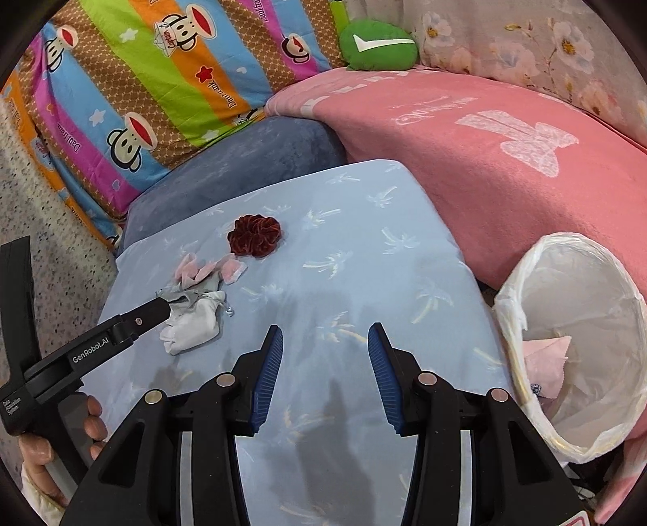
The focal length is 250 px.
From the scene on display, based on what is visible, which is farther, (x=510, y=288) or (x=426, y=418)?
(x=510, y=288)

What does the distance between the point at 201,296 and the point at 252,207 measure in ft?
0.645

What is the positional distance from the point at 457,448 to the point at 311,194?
1.249ft

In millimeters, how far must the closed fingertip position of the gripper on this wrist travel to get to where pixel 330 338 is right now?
103

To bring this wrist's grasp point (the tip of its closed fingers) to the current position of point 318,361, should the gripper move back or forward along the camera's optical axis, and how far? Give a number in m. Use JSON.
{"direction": "forward", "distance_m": 0.088}

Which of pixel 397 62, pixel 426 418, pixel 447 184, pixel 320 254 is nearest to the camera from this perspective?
pixel 426 418

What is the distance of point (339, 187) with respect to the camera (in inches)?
14.87

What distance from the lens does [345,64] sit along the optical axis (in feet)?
2.885

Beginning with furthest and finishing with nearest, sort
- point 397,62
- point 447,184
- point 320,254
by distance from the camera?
point 397,62 → point 447,184 → point 320,254

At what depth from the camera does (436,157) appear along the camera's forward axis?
0.357 metres

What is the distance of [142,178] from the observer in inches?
27.74

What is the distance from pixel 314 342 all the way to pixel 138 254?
49.9 cm

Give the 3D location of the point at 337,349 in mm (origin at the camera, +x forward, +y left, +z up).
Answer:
(220, -11, -70)

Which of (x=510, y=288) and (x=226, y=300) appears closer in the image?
(x=510, y=288)

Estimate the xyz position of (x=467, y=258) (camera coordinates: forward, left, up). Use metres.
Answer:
(0.408, -0.260, 0.026)

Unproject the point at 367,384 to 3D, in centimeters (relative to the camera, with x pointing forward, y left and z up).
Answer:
(19.3, -3.6, -9.4)

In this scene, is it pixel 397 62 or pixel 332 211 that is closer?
pixel 332 211

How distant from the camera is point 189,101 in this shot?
0.636 metres

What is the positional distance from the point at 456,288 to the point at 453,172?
227mm

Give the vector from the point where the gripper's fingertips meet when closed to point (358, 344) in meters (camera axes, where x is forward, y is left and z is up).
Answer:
(0.089, -0.029, -0.028)

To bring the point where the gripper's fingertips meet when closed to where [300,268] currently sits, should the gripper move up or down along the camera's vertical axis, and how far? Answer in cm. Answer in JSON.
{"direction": "up", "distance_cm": 4.1}

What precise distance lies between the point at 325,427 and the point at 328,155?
703 millimetres

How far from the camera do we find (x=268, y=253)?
0.322 metres

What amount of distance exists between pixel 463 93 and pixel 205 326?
2.525ft

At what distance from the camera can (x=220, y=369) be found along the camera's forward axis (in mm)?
236

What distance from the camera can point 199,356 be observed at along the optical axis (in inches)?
9.92

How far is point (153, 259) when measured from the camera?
16.66 inches
